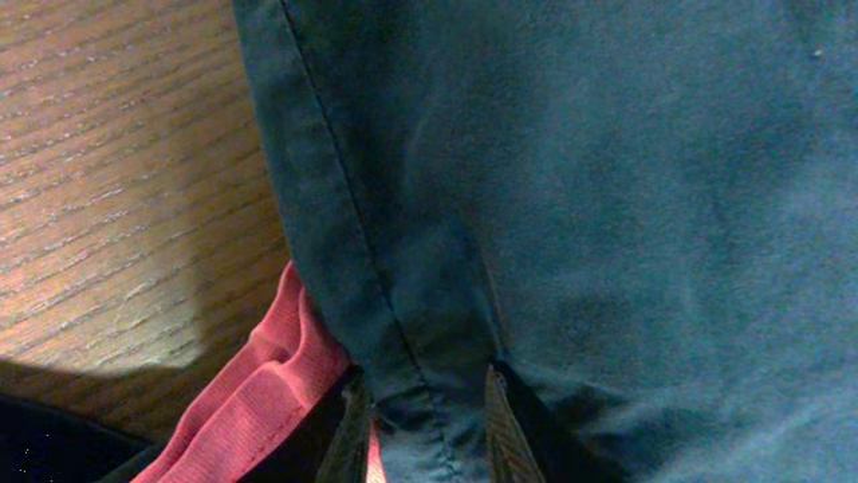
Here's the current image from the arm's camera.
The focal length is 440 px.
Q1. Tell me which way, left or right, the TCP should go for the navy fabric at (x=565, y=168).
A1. right

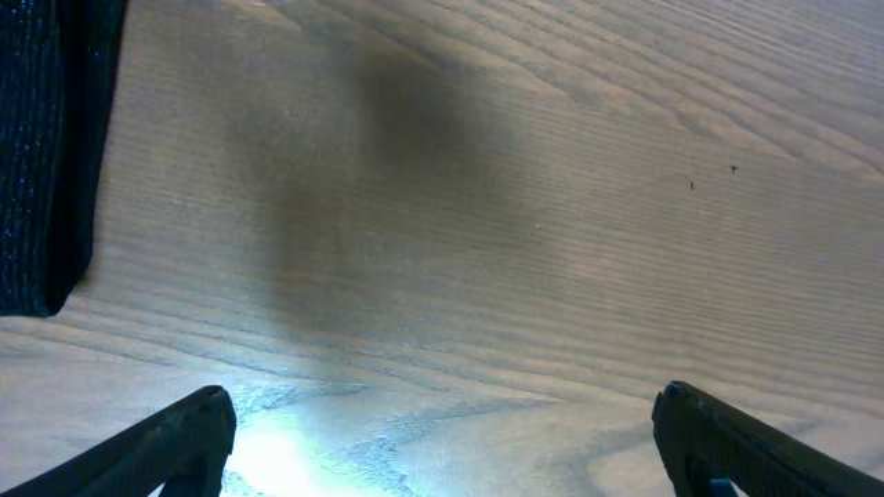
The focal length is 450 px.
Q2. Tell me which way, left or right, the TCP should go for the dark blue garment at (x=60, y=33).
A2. left

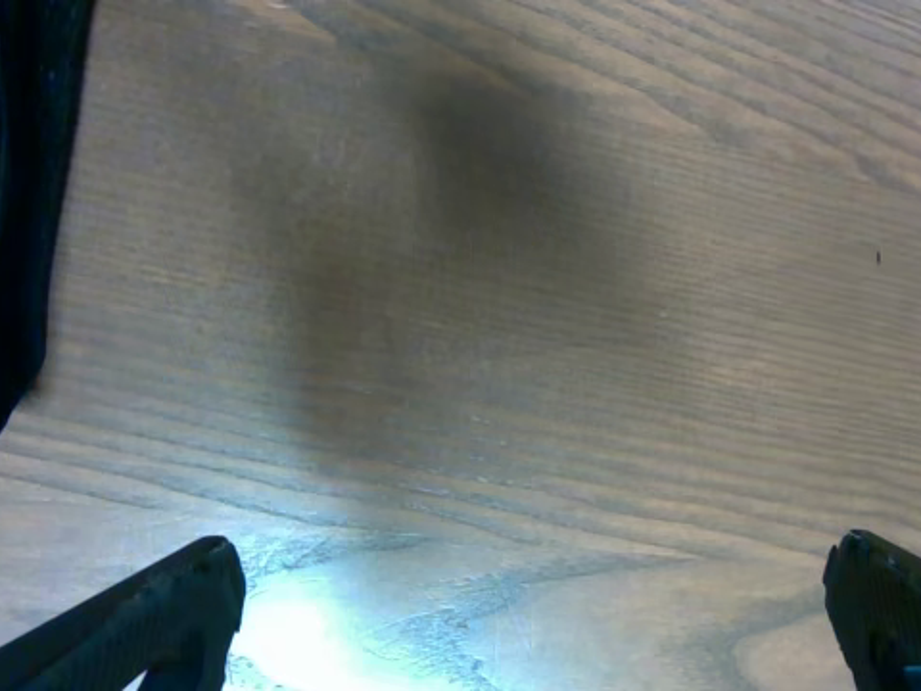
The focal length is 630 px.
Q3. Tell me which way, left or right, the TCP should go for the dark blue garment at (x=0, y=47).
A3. left

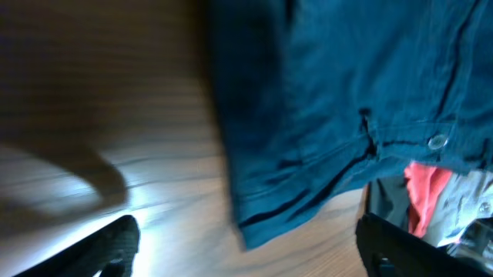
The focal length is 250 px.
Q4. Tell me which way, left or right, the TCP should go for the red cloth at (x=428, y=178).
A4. right

